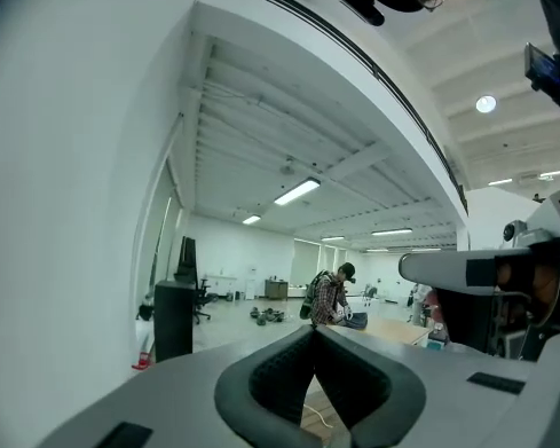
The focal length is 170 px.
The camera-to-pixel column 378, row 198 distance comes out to 3.0 m.
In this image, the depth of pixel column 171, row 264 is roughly 4.3 m.
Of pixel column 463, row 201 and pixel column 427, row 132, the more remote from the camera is pixel column 463, row 201.
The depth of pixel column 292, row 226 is 5.7 m.
